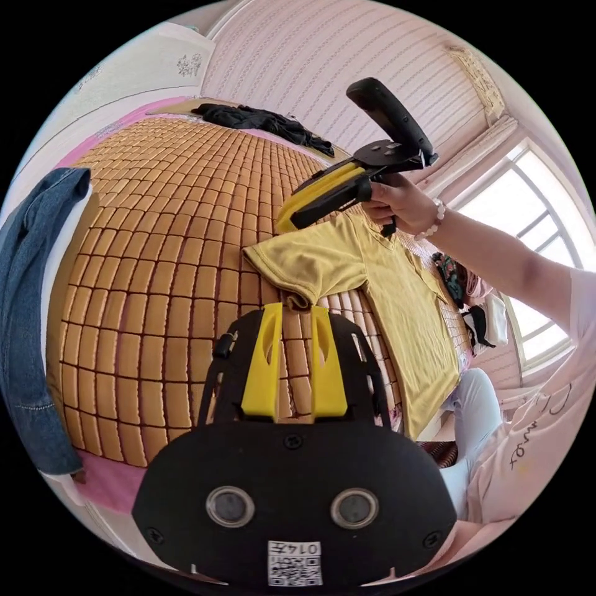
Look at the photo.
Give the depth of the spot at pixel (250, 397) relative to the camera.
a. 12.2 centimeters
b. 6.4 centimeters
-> b
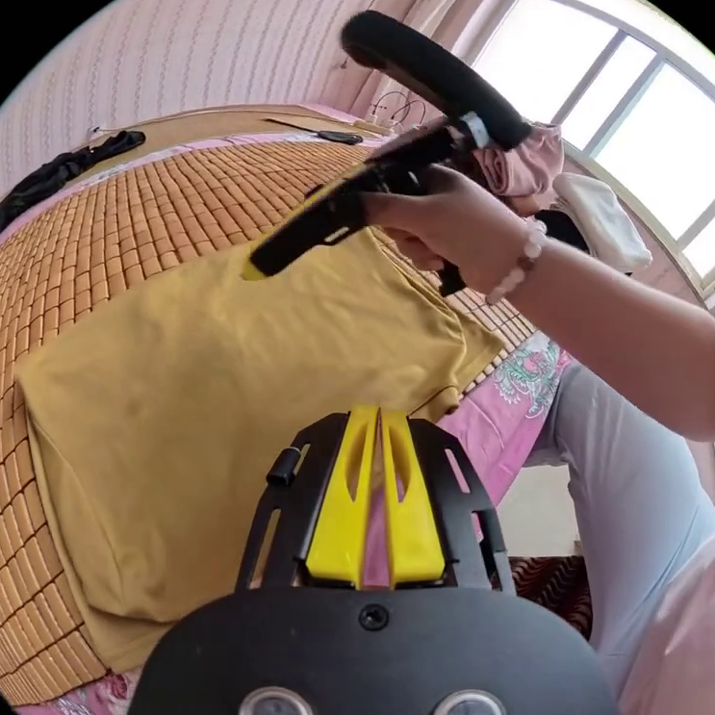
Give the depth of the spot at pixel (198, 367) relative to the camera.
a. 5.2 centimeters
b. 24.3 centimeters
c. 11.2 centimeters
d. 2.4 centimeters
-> b
